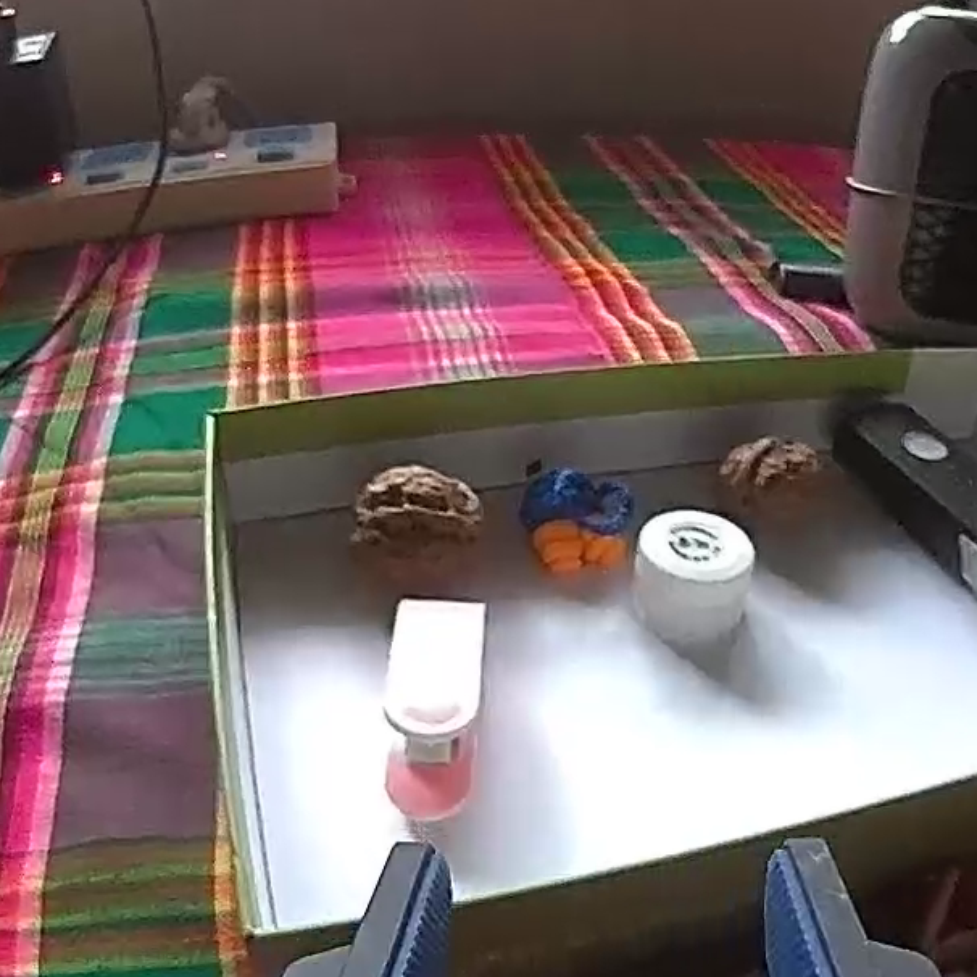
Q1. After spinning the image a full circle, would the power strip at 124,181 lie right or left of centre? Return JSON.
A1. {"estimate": "left"}

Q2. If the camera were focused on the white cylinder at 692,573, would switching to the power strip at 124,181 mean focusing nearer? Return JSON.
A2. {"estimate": "no"}

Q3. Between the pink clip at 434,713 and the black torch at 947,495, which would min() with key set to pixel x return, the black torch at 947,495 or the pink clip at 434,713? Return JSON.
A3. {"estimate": "the pink clip"}

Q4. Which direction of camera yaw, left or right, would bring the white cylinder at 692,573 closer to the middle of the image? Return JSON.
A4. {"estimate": "right"}

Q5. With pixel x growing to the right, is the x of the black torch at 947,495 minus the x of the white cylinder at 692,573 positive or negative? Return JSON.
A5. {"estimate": "positive"}

